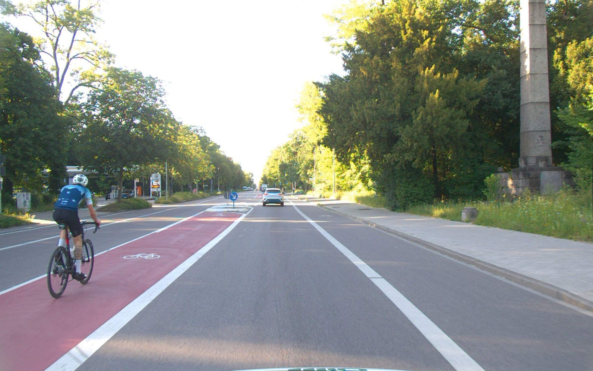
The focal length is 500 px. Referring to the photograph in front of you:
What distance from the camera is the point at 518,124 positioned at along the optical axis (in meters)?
28.1

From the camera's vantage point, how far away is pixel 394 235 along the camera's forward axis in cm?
1595

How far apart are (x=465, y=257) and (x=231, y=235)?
310 inches

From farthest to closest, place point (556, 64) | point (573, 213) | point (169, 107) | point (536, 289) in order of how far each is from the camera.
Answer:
point (169, 107)
point (556, 64)
point (573, 213)
point (536, 289)

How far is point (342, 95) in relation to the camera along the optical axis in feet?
84.5

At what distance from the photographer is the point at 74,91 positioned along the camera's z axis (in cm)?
4742

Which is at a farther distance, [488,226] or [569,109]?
[569,109]

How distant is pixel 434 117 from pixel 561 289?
1701 cm

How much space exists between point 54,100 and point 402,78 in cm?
2804

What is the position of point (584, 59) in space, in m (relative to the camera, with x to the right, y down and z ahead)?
(13.67, -5.63, 24.03)

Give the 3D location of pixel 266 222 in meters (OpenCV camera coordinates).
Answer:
(-1.56, 1.69, 22.37)

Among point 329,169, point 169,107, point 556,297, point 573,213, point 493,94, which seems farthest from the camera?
point 329,169

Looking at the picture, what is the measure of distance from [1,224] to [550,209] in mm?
24088

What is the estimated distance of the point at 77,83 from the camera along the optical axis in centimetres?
4692

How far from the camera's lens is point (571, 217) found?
14259mm

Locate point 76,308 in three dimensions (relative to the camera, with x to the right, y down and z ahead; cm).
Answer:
(-284, 151, 628)

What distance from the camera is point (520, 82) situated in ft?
86.6

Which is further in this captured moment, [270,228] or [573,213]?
[270,228]

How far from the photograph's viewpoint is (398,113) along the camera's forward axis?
2500cm

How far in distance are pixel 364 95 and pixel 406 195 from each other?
5.68 m

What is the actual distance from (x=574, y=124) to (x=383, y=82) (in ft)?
30.9

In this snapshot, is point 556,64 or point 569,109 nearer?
point 569,109

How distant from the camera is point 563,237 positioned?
520 inches
